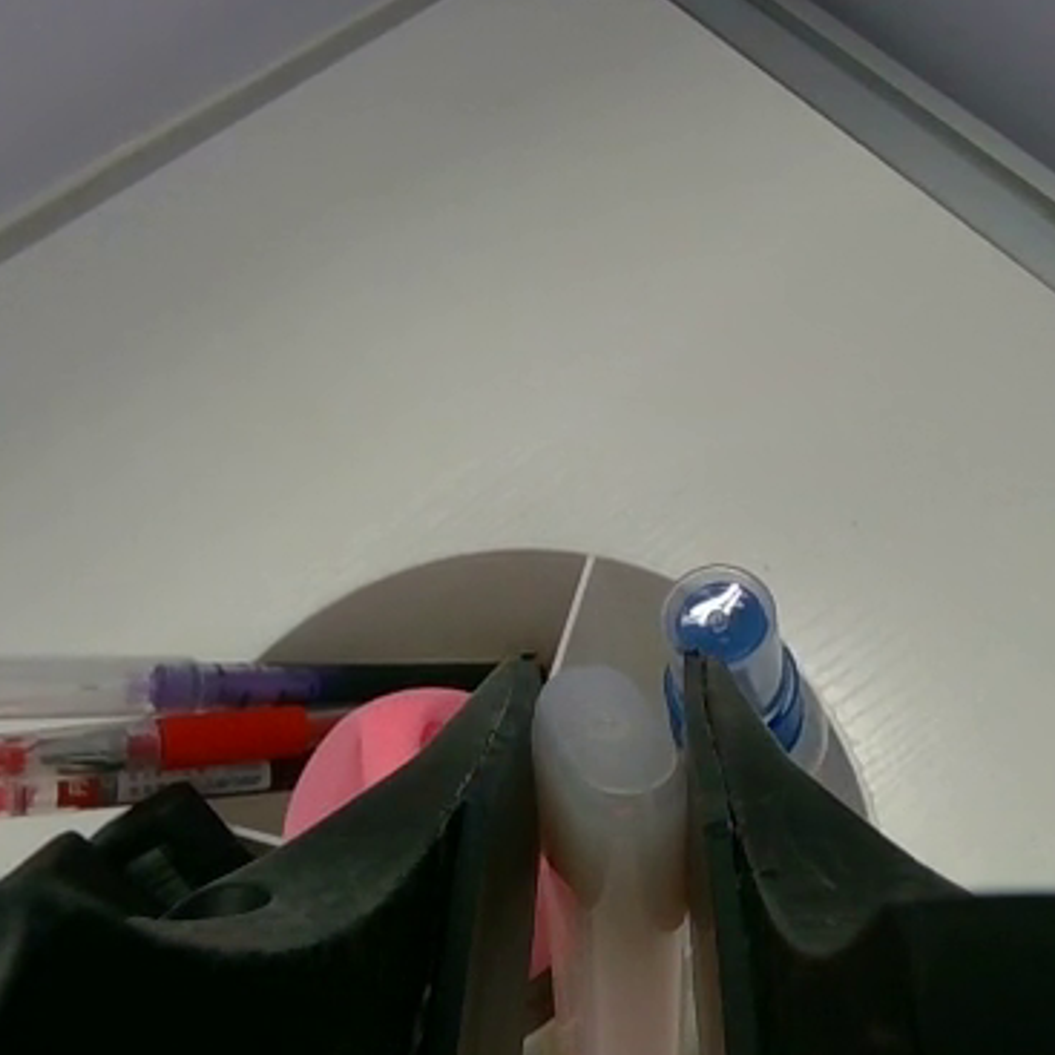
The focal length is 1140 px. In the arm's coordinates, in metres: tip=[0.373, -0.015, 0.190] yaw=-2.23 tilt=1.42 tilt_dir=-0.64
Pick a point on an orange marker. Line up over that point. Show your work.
Orange marker: pixel (610, 837)
Where the gripper would land: (615, 690)
Gap right in the image ≈ 0.001 m
Gap up in the image ≈ -0.023 m
Image right, in the arm's axes = (cos(yaw), sin(yaw)) = (cos(-2.23), sin(-2.23)) = (-0.612, -0.790)
Image up, in the arm's axes = (-sin(yaw), cos(yaw)) = (0.790, -0.612)
Move = gap right × image right + gap up × image up = 0.001 × (-0.612, -0.790) + (-0.023) × (0.790, -0.612) = (-0.019, 0.013) m
Target = tip + move = (0.373, -0.015) + (-0.019, 0.013) = (0.354, -0.002) m
Distance to move = √((-0.019)² + 0.013²) = 0.023 m
Lined up already (within 0.02 m)? 0.023 ≥ 0.02, so no
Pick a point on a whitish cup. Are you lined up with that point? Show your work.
Whitish cup: pixel (449, 599)
Where the gripper would land: (615, 690)
Gap right in the image ≈ -0.050 m
Gap up in the image ≈ 0.056 m
Image right, in the arm's axes = (cos(yaw), sin(yaw)) = (cos(-2.23), sin(-2.23)) = (-0.612, -0.790)
Image up, in the arm's axes = (-sin(yaw), cos(yaw)) = (0.790, -0.612)
Move = gap right × image right + gap up × image up = -0.050 × (-0.612, -0.790) + 0.056 × (0.790, -0.612) = (0.075, 0.005) m
Target = tip + move = (0.373, -0.015) + (0.075, 0.005) = (0.448, -0.010) m
Distance to move = √(0.075² + 0.005²) = 0.075 m
Lined up (within 0.02 m)? 0.075 ≥ 0.02, so no
